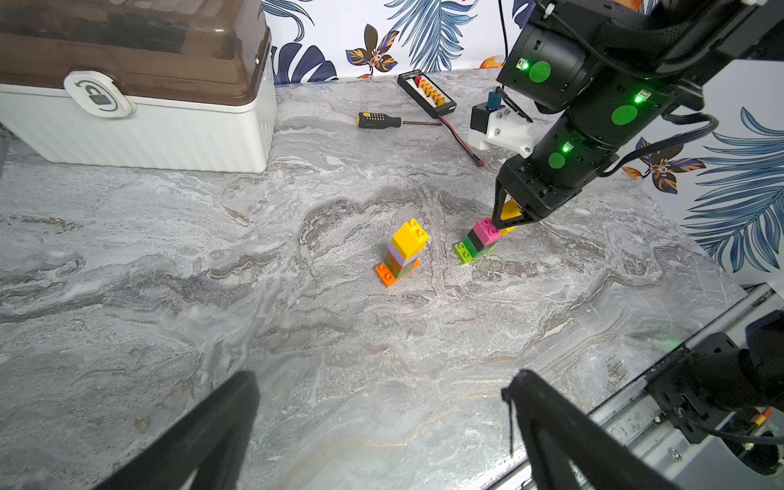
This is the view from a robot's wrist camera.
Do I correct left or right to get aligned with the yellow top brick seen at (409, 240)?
Right

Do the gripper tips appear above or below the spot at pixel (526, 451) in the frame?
Above

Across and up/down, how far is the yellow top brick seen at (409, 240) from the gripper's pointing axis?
Right 0.029 m, down 0.074 m

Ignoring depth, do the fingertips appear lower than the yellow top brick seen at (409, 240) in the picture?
Yes

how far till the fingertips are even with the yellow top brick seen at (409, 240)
Roughly 0.236 m

